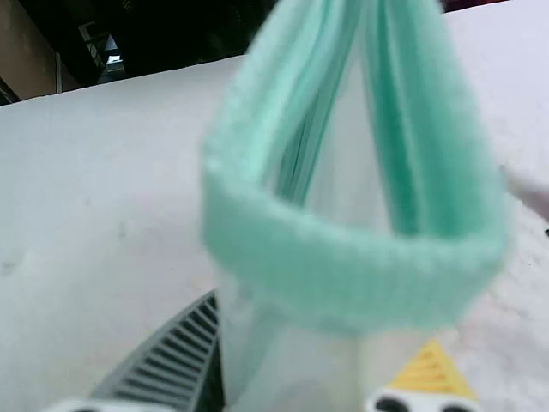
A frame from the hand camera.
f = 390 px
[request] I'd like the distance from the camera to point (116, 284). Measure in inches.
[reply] 10.4 inches
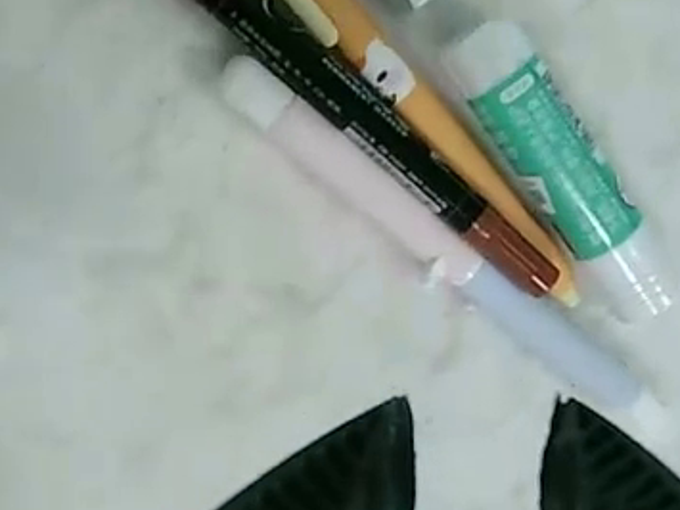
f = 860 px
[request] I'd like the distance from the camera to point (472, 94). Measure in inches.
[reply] 7.7 inches
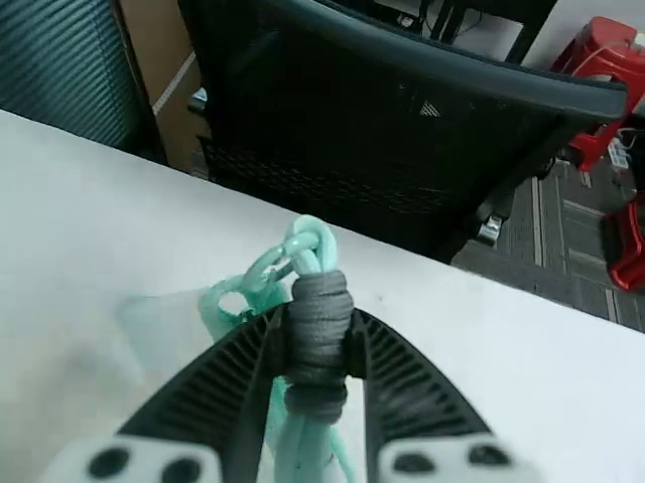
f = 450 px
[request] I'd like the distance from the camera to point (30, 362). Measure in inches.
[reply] 13.3 inches
